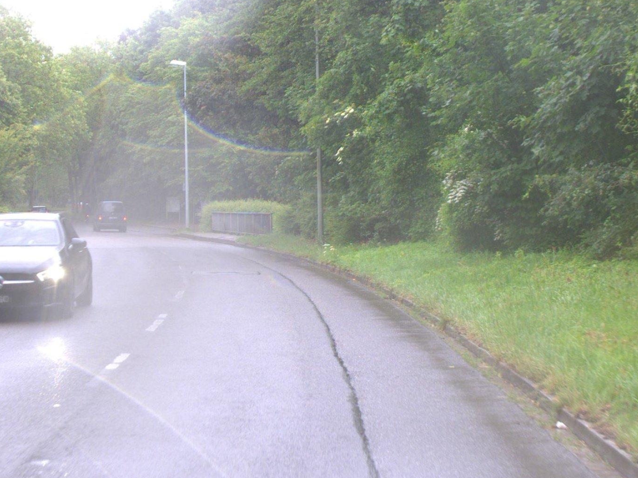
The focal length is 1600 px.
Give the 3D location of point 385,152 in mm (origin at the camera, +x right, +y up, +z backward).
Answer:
(1766, 2284, -42741)

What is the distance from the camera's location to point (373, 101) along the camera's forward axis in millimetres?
42876

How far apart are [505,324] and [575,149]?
545 inches

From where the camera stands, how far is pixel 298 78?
53678 mm

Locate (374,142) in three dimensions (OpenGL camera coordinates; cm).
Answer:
(153, 262, -4397)

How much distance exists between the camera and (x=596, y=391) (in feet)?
36.5

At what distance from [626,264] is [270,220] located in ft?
141

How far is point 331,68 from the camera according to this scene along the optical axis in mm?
45816

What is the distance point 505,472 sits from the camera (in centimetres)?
918

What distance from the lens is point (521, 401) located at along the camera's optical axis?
12.3 m

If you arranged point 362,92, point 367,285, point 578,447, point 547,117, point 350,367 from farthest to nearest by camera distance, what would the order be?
1. point 362,92
2. point 367,285
3. point 547,117
4. point 350,367
5. point 578,447

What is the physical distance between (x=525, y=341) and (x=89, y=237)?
900cm

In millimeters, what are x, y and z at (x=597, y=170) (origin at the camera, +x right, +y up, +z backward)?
(4674, 1148, -26951)

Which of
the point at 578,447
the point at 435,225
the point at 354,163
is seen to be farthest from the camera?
the point at 354,163

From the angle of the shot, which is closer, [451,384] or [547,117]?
[451,384]

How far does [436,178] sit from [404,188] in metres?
0.94

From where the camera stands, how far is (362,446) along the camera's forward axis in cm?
996

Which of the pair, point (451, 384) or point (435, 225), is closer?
point (451, 384)

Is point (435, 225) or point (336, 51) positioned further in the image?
point (336, 51)

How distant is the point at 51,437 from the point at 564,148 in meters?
18.2

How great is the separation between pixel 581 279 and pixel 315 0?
93.1ft

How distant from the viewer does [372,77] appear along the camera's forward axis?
138 feet

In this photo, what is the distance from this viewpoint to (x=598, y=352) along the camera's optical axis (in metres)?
12.2
